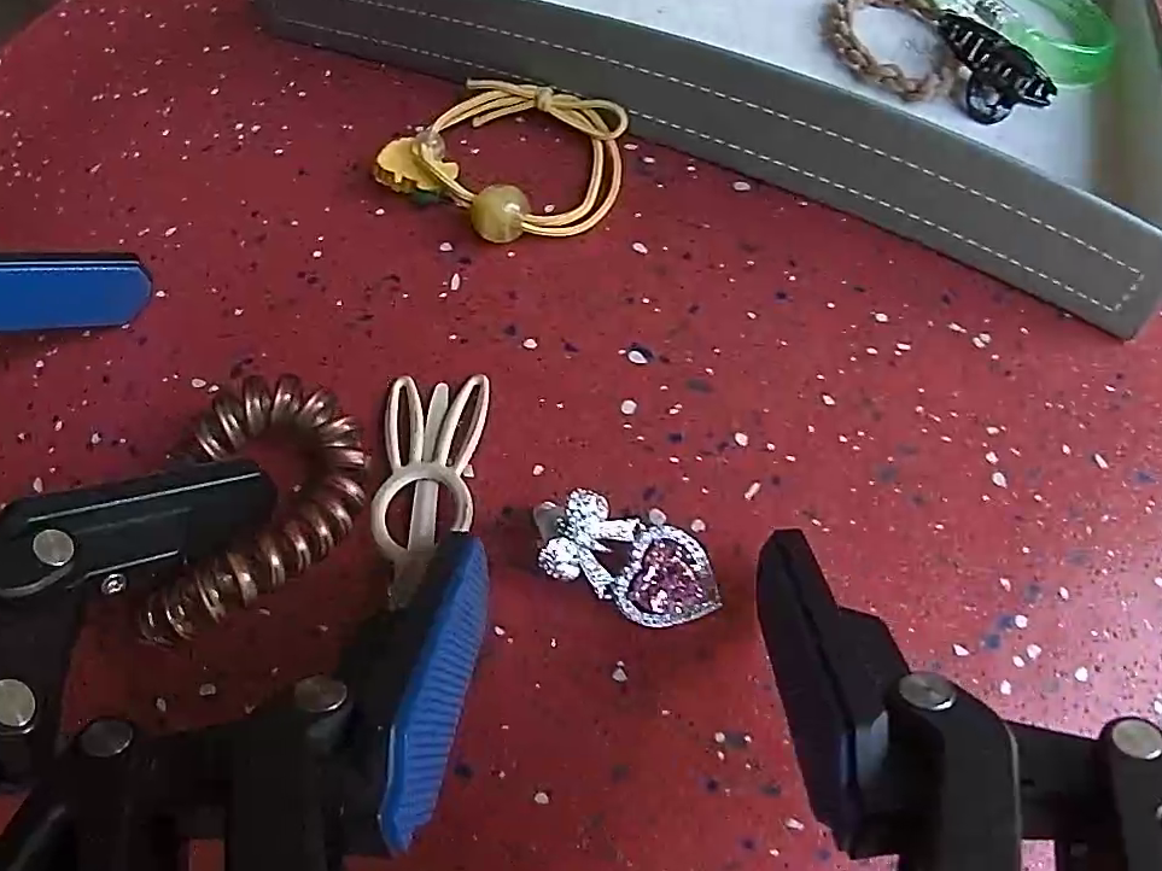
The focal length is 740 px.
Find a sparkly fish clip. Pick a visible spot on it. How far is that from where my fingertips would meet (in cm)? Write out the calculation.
Where the fingertips would meet: at (624, 570), depth ≈ 12.9 cm
Sparkly fish clip: at (669, 584), depth ≈ 12.4 cm
Ahead = object depth − fingertip depth = 12.4 − 12.9 = -0.5 cm
Right of the fingertips ≈ 0.8 cm
Down from the fingertips ≈ 0.1 cm
Distance = √(ahead² + right² + down²) = √((-0.5)² + 0.8² + 0.1²) = 0.9 cm
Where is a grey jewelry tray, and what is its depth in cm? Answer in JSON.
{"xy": [1076, 203], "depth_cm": 13.7}
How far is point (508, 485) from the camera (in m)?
0.14
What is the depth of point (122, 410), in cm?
14.6
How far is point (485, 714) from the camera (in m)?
0.12
